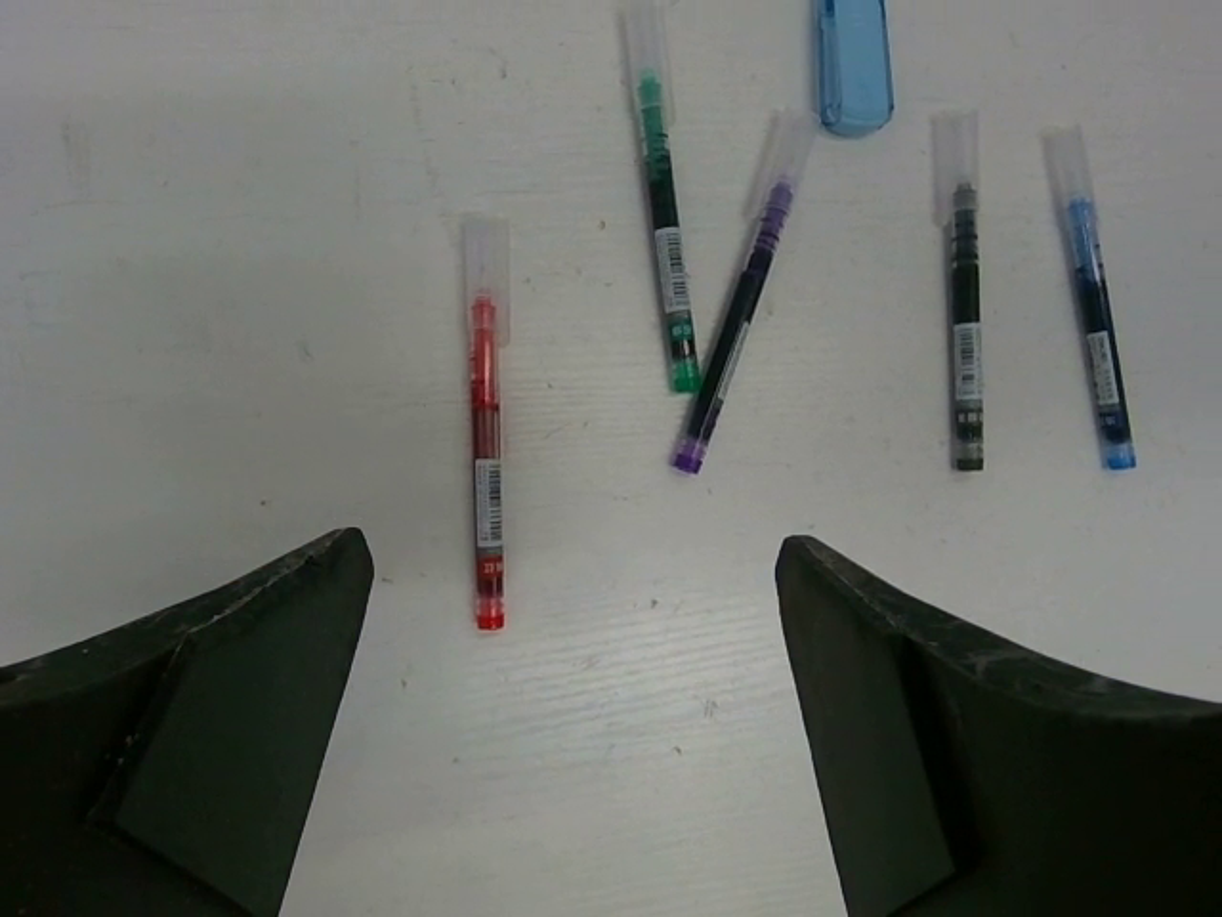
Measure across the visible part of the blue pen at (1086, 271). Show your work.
Physical span ≈ 14.3 cm
Edges: (1061, 128), (1122, 468)
Span in the image = √((1122 - 1061)² + (468 - 128)²) = 345 px
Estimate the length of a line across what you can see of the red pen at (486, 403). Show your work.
Physical span ≈ 14.1 cm
Edges: (486, 218), (486, 629)
Span in the image = 629 - 218 = 411 px
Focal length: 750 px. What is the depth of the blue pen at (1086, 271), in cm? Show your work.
Distance from the camera = focal length × physical span / span in the image = 750 × 14.3 / 345 = 31.1 cm
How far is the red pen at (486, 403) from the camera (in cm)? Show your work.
Distance from the camera = focal length × physical span / span in the image = 750 × 14.1 / 411 = 25.7 cm
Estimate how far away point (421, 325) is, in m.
0.257
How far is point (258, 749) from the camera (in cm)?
10.4
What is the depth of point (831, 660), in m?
0.115
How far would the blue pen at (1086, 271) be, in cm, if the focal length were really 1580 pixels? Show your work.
Distance from the camera = focal length × physical span / span in the image = 1580 × 14.3 / 345 = 65.5 cm
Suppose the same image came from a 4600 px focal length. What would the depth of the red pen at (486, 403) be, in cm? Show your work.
Distance from the camera = focal length × physical span / span in the image = 4600 × 14.1 / 411 = 157.8 cm
